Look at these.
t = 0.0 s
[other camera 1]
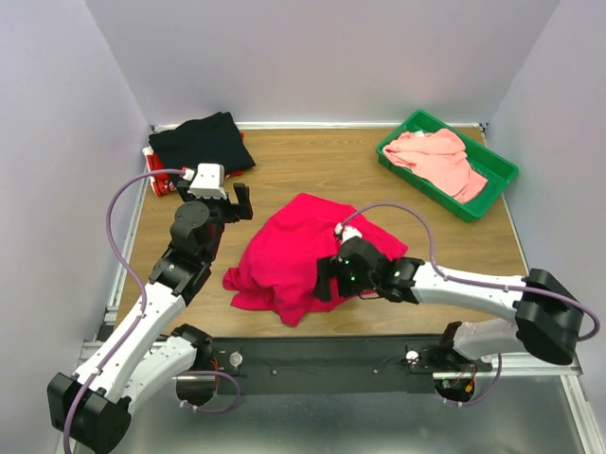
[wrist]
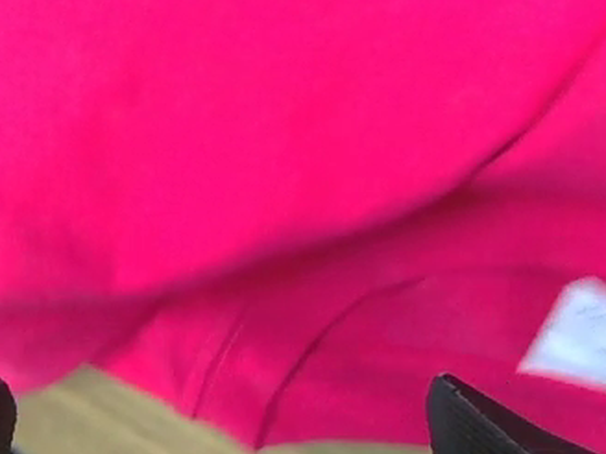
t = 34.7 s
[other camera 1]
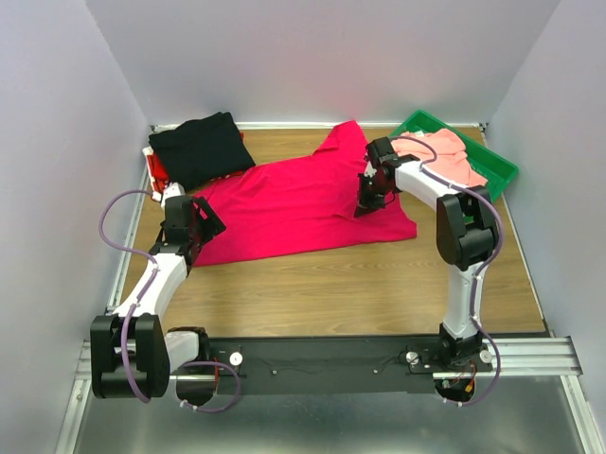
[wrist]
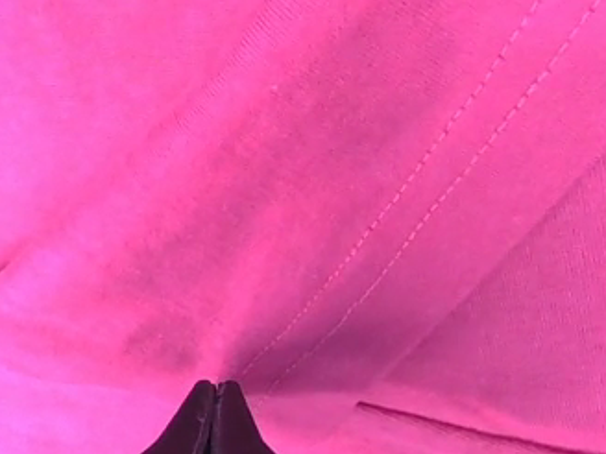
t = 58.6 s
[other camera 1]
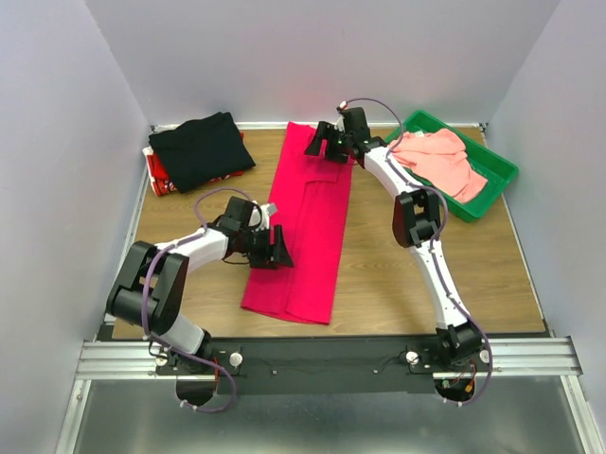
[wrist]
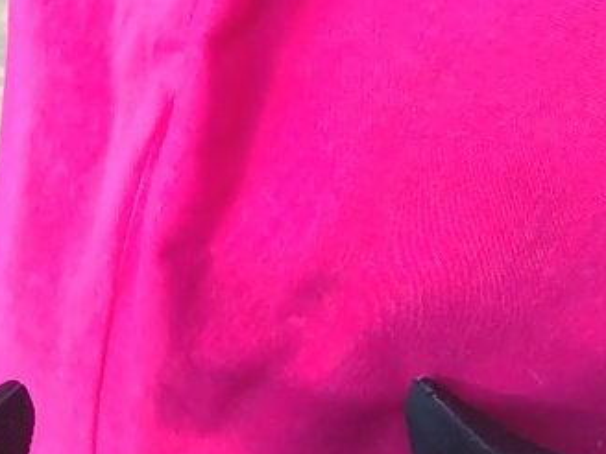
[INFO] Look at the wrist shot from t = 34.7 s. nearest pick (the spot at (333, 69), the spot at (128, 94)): the spot at (333, 69)
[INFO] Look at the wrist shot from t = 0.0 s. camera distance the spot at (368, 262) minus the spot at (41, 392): -53mm
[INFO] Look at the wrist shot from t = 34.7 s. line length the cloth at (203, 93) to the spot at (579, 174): 63mm
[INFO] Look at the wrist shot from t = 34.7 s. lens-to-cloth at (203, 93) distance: 127mm
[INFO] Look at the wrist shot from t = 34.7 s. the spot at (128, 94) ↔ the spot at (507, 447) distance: 106mm
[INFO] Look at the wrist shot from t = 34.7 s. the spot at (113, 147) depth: 145mm
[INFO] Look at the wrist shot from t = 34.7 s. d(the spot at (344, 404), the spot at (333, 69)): 74mm
